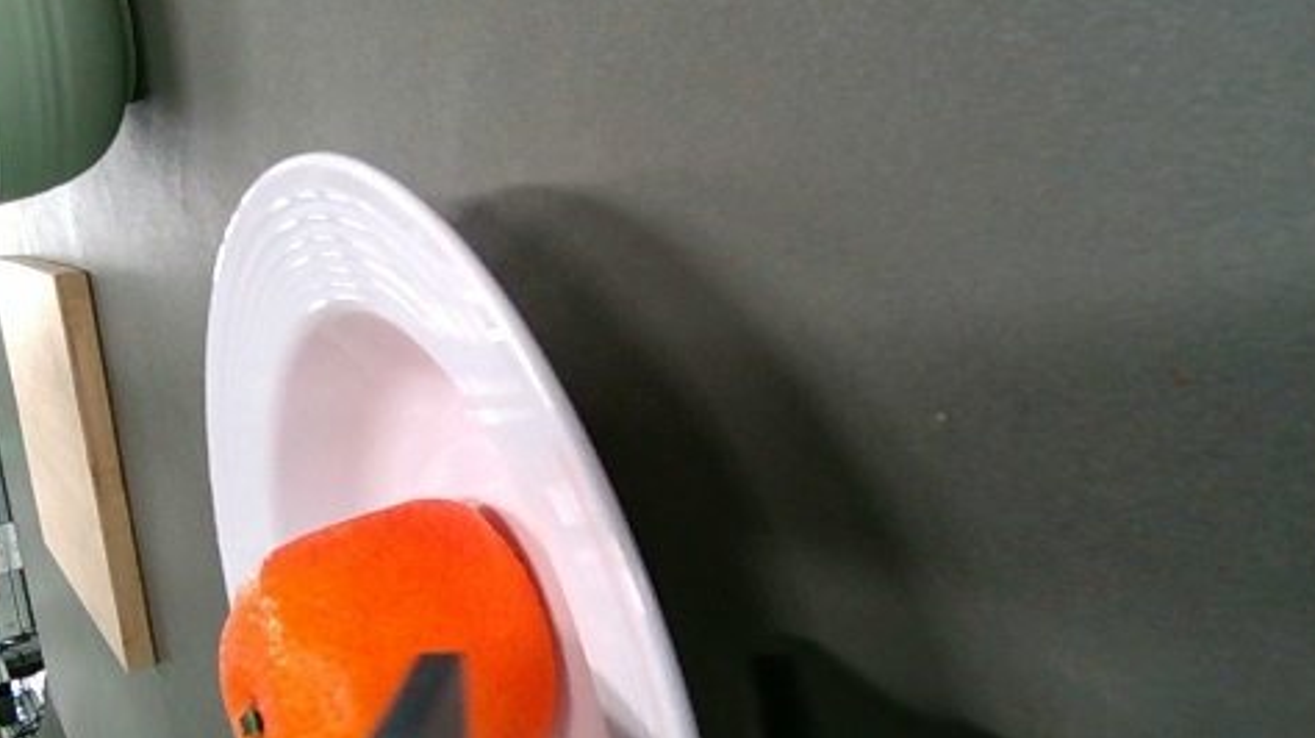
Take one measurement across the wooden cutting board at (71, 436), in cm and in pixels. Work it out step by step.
Real size ≈ 24.3 cm
Opposite edges: (37, 260), (112, 647)
Apparent size = sqrt((112 - 37)^2 + (647 - 260)^2) = 394 px
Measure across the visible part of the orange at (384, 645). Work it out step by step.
Real size ≈ 6.4 cm
Opposite edges: (229, 621), (558, 673)
Apparent size = sqrt((558 - 229)^2 + (673 - 621)^2) = 333 px
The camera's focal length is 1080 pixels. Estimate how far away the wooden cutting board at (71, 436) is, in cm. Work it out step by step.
Distance = focal length * real size / apparent size = 1080 * 24.3 / 394 = 66.6 cm
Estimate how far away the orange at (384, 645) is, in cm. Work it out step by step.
Distance = focal length * real size / apparent size = 1080 * 6.4 / 333 = 20.8 cm
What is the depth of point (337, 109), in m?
0.276
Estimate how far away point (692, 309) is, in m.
0.175
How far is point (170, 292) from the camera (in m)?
0.451
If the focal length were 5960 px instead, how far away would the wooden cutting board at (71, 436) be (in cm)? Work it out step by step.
Distance = focal length * real size / apparent size = 5960 * 24.3 / 394 = 367.6 cm
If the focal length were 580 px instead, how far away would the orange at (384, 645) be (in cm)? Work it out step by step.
Distance = focal length * real size / apparent size = 580 * 6.4 / 333 = 11.1 cm
